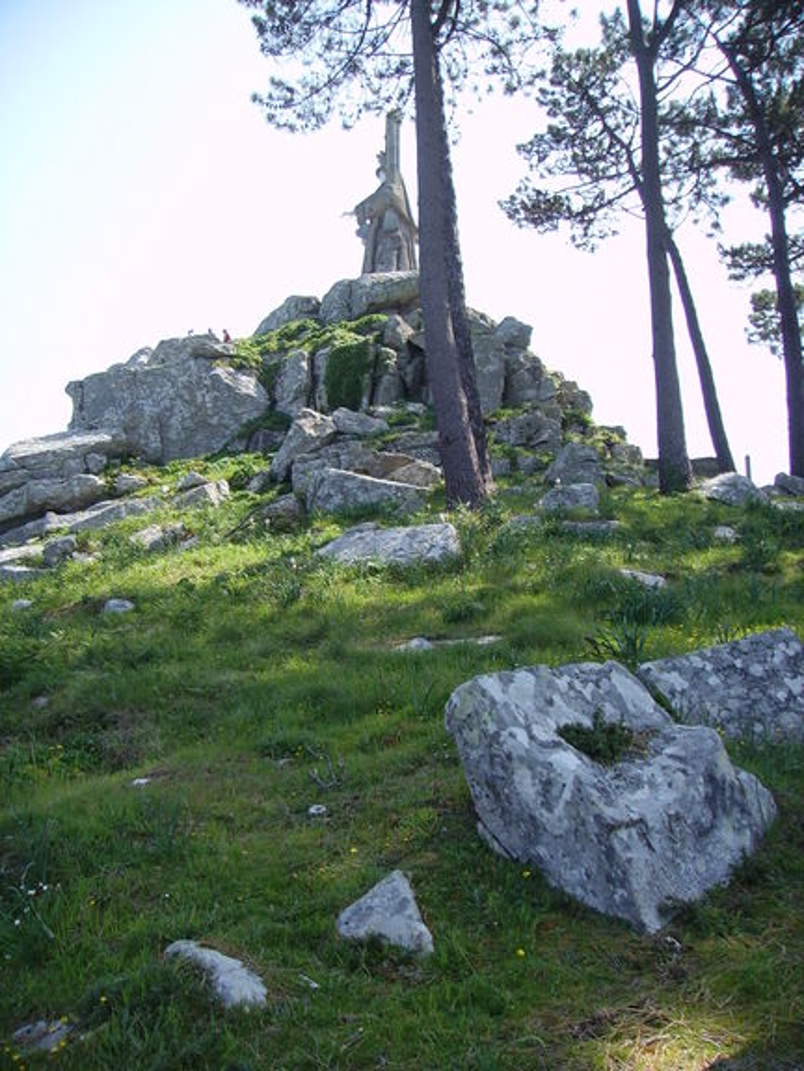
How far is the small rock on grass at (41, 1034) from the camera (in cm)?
347.9
